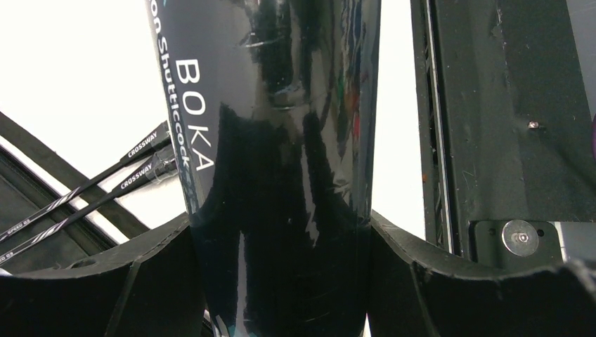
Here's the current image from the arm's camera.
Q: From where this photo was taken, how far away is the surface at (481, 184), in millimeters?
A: 271 millimeters
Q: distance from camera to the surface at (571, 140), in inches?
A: 11 inches
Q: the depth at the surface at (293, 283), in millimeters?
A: 86 millimeters
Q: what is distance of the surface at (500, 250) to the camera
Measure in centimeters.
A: 25 centimeters
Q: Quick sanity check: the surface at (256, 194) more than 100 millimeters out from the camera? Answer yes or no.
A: No
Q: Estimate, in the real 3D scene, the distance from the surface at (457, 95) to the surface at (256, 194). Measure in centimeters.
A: 28 centimeters
